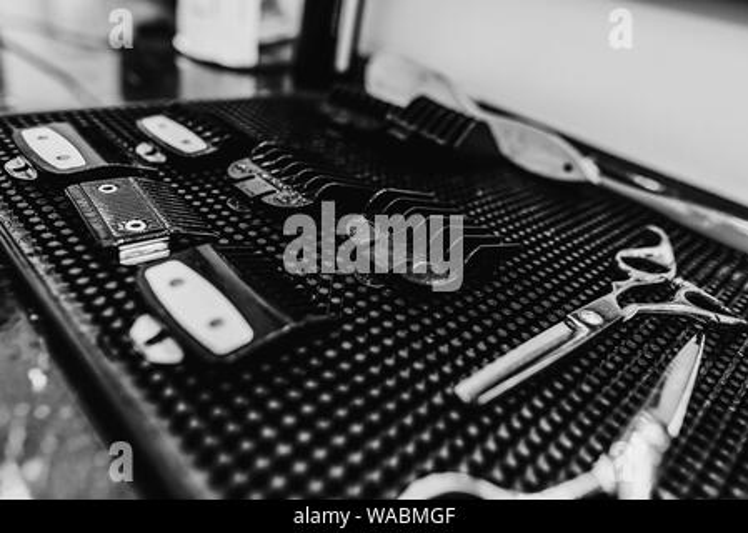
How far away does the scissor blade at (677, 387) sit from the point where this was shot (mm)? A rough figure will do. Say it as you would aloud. two hundred ninety-eight millimetres
